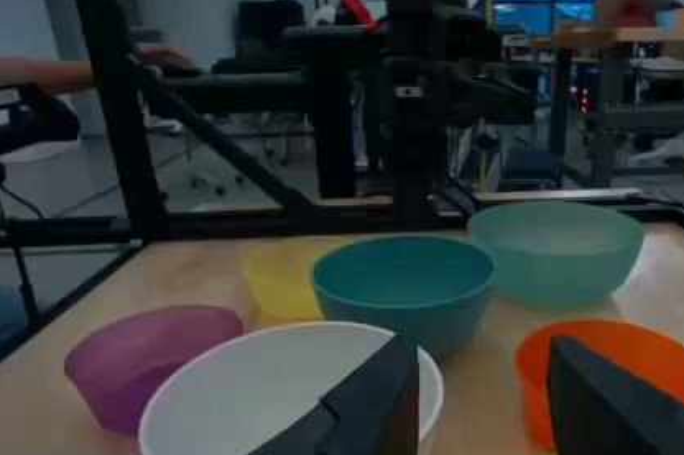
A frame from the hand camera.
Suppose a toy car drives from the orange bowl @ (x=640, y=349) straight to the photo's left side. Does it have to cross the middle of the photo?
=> Yes.
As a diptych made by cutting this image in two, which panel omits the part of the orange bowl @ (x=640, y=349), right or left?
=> Left.
